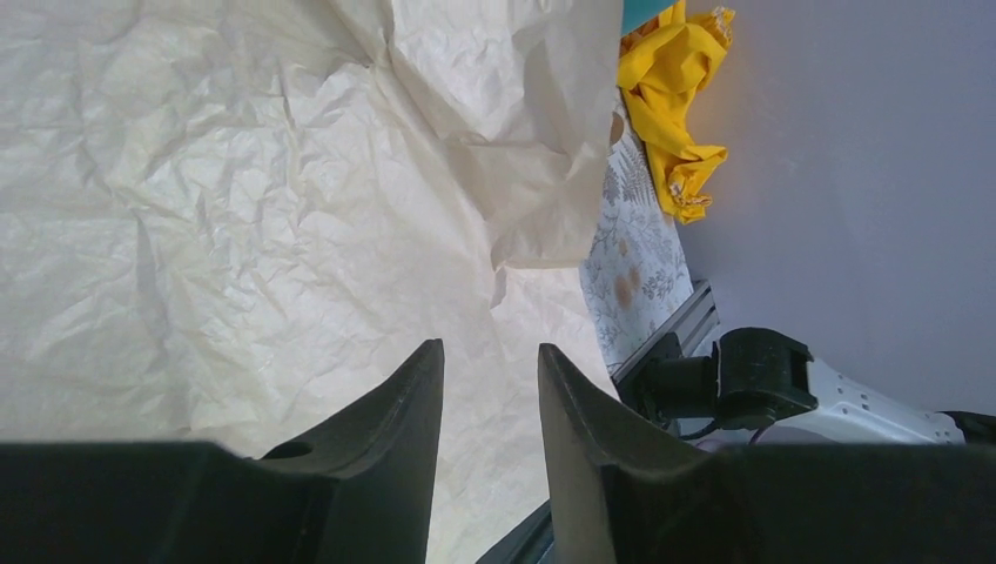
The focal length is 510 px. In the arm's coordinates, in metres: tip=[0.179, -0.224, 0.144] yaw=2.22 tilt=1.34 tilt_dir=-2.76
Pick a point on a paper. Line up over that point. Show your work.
Paper: pixel (298, 170)
Where the gripper would land: (273, 391)
Offset right in the image: about -0.007 m (measured parallel to the ground, though from here the point appears right of the landing spot)
Offset up in the image: about 0.111 m
Image right, in the arm's axes = (cos(yaw), sin(yaw)) = (cos(2.22), sin(2.22)) = (-0.605, 0.797)
Image up, in the arm's axes = (-sin(yaw), cos(yaw)) = (-0.797, -0.605)
Move = offset right * image right + offset up * image up = -0.007 * (-0.605, 0.797) + 0.111 * (-0.797, -0.605) = (-0.084, -0.073) m
Goal = tip + move = (0.179, -0.224) + (-0.084, -0.073) = (0.095, -0.297) m
Distance to move = sqrt((-0.084)^2 + (-0.073)^2) = 0.111 m
Lined up before the move (within 0.02 m)? 0.111 >= 0.02, so no
